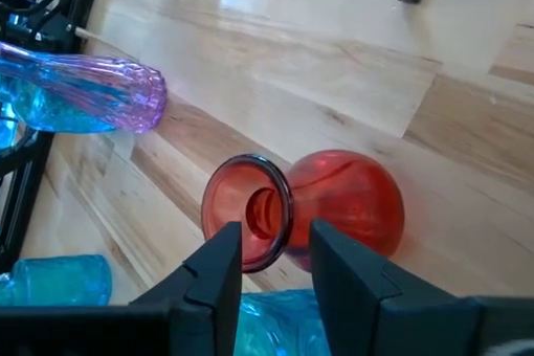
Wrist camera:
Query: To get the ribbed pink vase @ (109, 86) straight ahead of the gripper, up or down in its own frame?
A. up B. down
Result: A
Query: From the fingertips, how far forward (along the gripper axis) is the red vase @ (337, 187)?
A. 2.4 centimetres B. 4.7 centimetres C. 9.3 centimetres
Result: B
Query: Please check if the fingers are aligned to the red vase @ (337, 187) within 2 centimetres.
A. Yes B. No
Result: B
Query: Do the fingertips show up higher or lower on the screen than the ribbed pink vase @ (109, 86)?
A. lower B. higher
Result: A
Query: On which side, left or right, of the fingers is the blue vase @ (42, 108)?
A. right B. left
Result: B
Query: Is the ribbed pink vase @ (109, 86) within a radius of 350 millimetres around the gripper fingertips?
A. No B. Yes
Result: B
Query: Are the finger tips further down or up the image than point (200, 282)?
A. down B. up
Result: B
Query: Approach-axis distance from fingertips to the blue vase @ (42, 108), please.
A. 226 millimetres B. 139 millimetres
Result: A
